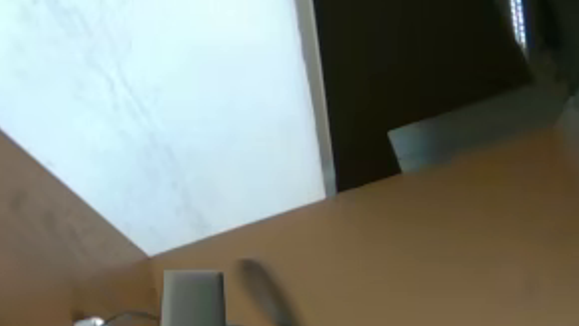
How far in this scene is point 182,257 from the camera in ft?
4.030

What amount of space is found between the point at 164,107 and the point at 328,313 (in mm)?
502

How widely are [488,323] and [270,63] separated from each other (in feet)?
1.858

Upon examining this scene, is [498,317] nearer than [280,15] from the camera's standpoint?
No

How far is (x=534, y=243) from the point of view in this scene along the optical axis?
1101 millimetres

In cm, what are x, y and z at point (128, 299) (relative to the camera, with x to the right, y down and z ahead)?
(-26.3, 22.1, 102.2)

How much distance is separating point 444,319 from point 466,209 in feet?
0.646

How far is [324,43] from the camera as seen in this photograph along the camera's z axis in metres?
0.886

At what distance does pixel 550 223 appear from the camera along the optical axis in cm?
111.2

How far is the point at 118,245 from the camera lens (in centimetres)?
107.2

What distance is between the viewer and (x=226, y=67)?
768mm

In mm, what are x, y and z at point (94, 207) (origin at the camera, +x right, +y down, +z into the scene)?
(-306, 68, 987)

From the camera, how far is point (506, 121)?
123.4 cm

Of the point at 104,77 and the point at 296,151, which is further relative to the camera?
the point at 296,151

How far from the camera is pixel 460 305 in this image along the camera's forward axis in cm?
107.6

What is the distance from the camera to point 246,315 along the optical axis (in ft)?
3.772

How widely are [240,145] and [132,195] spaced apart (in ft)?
0.628

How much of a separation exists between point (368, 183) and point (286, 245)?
0.187 metres

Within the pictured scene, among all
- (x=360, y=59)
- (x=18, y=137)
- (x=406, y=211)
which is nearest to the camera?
(x=18, y=137)

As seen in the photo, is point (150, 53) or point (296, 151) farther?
point (296, 151)

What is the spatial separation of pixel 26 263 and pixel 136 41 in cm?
26.8

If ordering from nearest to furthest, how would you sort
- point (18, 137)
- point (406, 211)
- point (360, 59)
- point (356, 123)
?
point (18, 137), point (360, 59), point (356, 123), point (406, 211)

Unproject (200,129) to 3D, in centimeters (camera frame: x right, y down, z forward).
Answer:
(-12.2, -4.4, 87.5)
